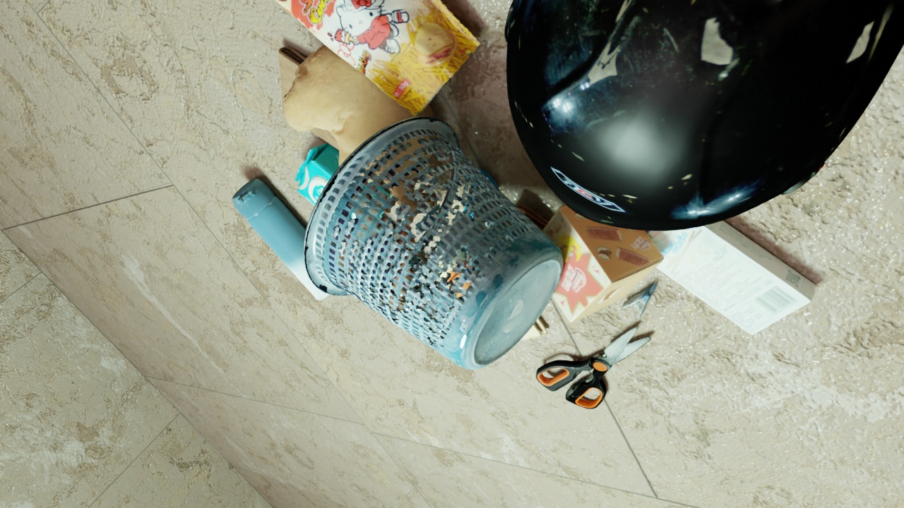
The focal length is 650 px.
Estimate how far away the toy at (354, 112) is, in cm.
73.7
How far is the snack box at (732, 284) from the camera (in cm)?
65.4
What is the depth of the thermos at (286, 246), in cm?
105.6
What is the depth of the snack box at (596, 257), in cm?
68.0
